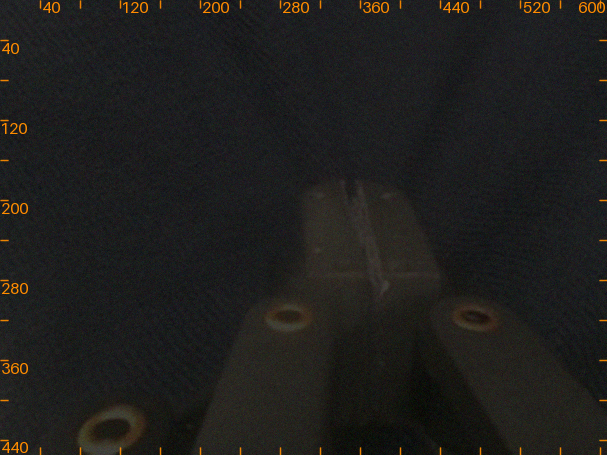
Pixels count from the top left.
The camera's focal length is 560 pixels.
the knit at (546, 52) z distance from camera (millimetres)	161
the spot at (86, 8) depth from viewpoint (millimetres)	120
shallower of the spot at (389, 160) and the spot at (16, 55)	spot at (16, 55)
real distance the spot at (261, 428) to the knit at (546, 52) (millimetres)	148
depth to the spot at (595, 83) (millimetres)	156
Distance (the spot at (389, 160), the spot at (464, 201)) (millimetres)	21
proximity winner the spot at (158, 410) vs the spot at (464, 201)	spot at (158, 410)
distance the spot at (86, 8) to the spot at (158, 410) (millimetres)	97
